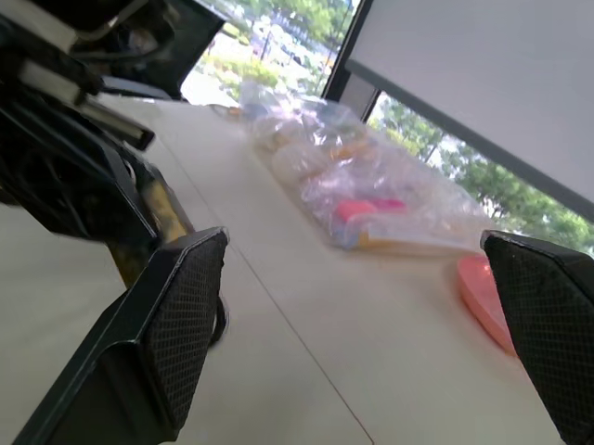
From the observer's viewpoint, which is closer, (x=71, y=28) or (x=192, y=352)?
(x=192, y=352)

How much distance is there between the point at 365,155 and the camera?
1.701ft

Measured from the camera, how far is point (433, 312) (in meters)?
0.391

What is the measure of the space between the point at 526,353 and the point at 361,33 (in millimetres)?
1032

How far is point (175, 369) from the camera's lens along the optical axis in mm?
66

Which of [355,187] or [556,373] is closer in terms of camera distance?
[556,373]

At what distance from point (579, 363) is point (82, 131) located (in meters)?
0.126

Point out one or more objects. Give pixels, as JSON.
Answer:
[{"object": "padlock", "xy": [169, 209]}]

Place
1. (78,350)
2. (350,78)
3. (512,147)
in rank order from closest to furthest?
(78,350)
(512,147)
(350,78)

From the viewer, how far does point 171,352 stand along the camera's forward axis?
0.065m

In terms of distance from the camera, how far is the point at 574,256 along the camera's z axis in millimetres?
73

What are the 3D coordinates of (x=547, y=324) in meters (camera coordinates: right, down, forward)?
(0.052, 0.021, 0.074)

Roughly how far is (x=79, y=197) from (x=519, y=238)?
0.111m

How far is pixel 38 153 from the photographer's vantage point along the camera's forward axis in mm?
95

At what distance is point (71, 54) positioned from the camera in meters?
0.131

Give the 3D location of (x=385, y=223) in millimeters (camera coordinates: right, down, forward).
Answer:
(105, 2, 411)

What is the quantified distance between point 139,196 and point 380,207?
36.8cm

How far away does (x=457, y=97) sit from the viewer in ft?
2.500
